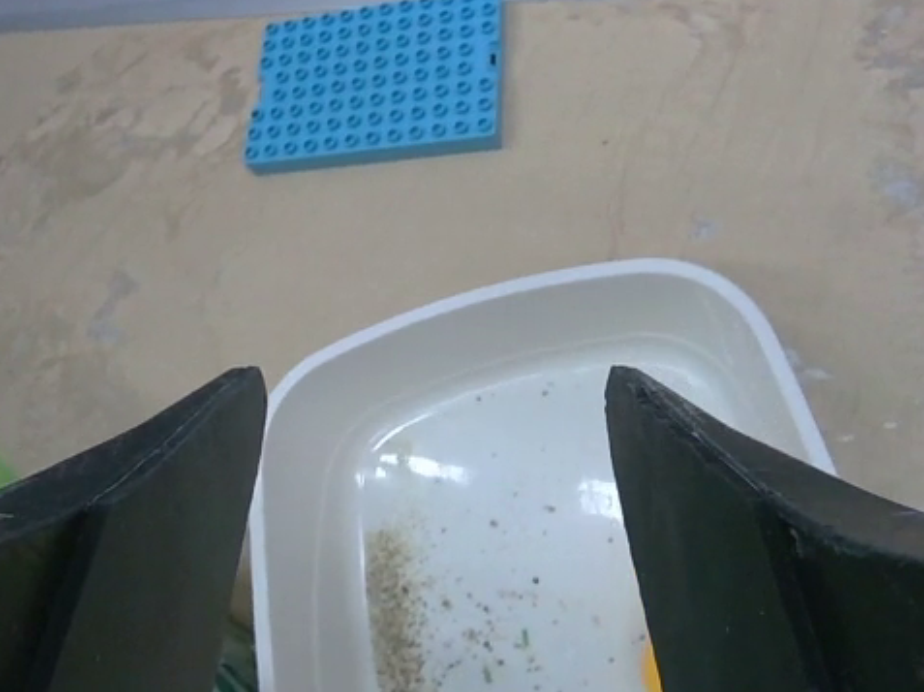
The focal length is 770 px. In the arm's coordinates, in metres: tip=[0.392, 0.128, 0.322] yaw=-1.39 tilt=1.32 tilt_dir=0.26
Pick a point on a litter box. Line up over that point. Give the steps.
Litter box: at (448, 596)
Where the gripper would land: (608, 549)
Offset right in the picture ≈ -0.089 m
Offset up in the picture ≈ -0.022 m
Picture right, in the arm's axes = (cos(yaw), sin(yaw)) = (cos(-1.39), sin(-1.39)) = (0.180, -0.984)
Picture up, in the arm's axes = (-sin(yaw), cos(yaw)) = (0.984, 0.180)
Move = offset right × picture right + offset up × picture up = -0.089 × (0.180, -0.984) + (-0.022) × (0.984, 0.180) = (-0.038, 0.084) m
Target = tip + move = (0.392, 0.128) + (-0.038, 0.084) = (0.354, 0.212) m
Length of the move = √((-0.038)² + 0.084²) = 0.092 m
Lined up to begin with (within 0.02 m)? 0.092 ≥ 0.02, so no
